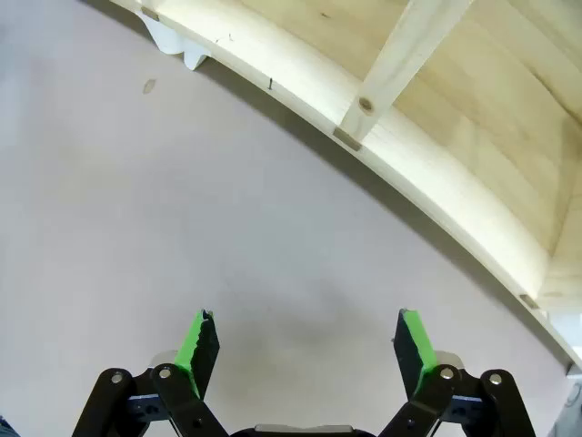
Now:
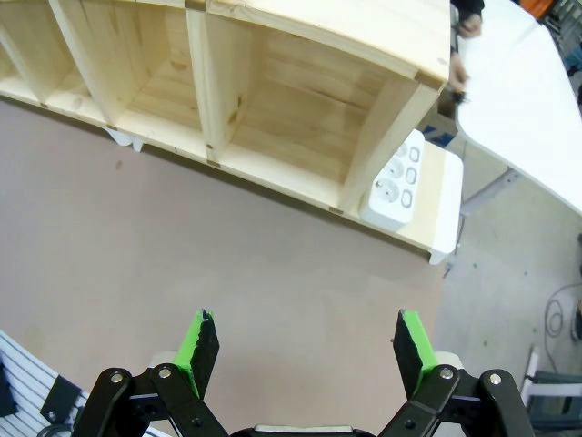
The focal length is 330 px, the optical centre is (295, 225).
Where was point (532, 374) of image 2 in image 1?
out of view
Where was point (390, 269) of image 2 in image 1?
[530, 382]
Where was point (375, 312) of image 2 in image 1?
out of view
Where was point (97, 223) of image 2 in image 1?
[84, 187]
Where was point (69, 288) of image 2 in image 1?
[21, 290]
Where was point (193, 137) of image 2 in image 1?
[315, 69]
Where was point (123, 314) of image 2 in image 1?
[100, 369]
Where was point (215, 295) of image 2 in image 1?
[275, 387]
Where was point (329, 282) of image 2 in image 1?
hidden
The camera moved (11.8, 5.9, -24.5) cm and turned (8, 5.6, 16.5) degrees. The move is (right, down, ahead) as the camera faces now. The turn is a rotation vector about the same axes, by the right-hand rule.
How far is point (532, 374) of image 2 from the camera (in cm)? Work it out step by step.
In image 1: out of view, so can't triangulate
Estimated depth ≈ 137.5 cm
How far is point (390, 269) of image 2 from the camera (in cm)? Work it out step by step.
In image 1: (530, 382)
Lens distortion: too large to triangulate
Estimated depth ≈ 51.2 cm
